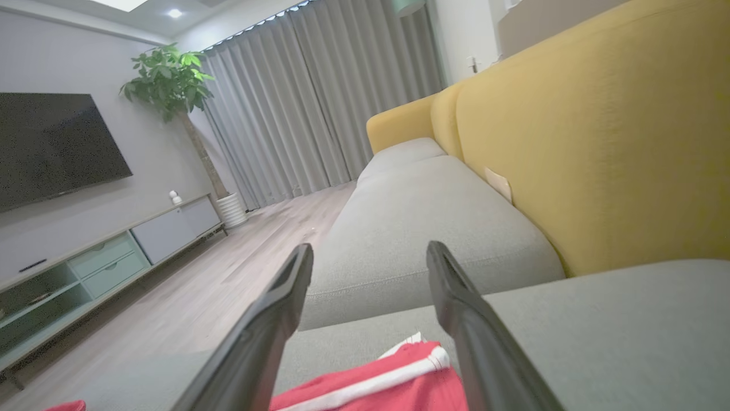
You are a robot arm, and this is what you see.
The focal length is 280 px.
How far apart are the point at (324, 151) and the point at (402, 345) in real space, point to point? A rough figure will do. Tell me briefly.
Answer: Somewhere around 3.6 meters.
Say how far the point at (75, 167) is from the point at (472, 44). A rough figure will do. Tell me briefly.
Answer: 3.0 meters
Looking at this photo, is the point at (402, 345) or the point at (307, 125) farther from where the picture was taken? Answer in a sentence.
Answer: The point at (307, 125) is deeper.
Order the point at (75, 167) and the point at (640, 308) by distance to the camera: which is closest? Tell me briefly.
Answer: The point at (640, 308), I think.
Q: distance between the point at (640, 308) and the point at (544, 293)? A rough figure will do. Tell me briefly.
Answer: Straight line: 0.1 meters.
